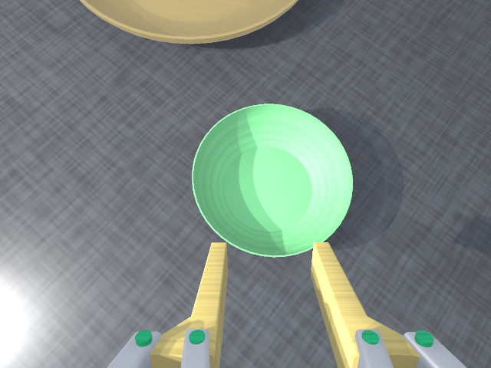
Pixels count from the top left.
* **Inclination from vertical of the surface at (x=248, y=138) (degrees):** 45°
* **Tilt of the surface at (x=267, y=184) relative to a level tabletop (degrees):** 0°
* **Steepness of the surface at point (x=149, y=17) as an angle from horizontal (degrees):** 19°
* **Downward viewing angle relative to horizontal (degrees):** 72°
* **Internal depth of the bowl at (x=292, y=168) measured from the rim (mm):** 35 mm
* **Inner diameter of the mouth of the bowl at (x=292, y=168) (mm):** 124 mm
